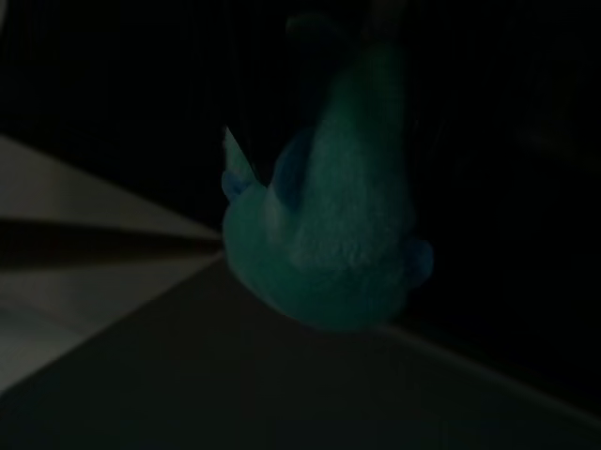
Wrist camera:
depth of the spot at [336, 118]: 7 cm
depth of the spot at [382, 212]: 8 cm
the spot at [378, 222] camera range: 8 cm
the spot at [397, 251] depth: 8 cm
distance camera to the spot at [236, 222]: 10 cm
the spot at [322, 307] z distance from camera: 9 cm
